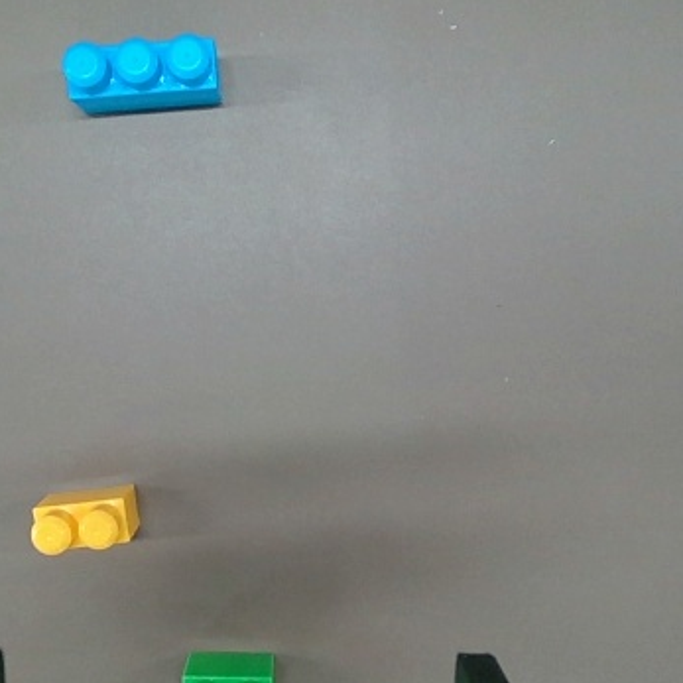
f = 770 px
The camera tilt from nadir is 6 deg.
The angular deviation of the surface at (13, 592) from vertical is 90 deg.
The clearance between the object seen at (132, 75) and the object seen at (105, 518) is 10 in.
